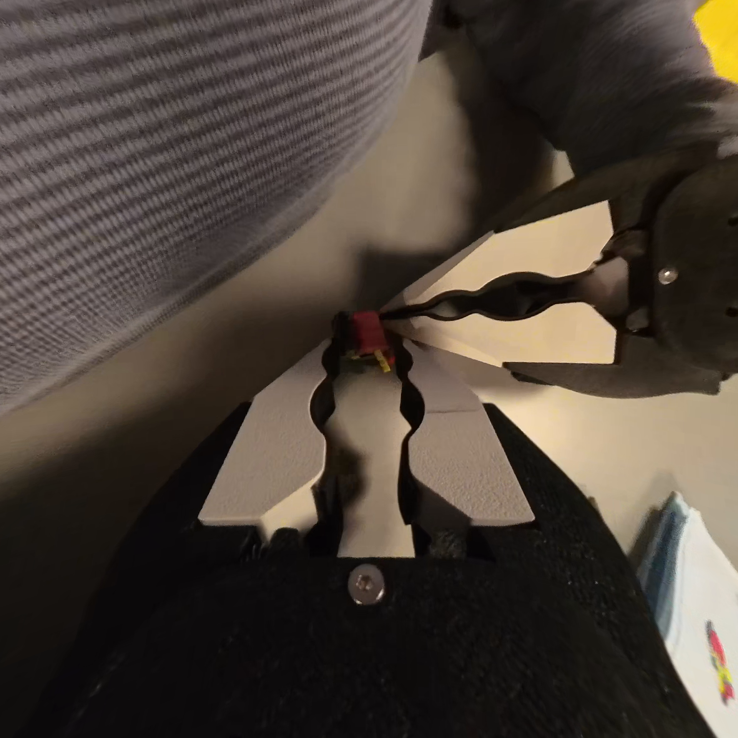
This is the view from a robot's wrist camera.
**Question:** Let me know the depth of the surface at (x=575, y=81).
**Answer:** 19.2 cm.

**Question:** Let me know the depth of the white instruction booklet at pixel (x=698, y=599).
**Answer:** 17.5 cm.

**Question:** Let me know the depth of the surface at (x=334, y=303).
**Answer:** 16.5 cm.

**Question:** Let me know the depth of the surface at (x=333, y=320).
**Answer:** 13.2 cm.

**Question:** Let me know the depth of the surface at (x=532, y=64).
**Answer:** 21.3 cm.

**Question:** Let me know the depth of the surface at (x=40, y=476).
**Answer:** 11.3 cm.

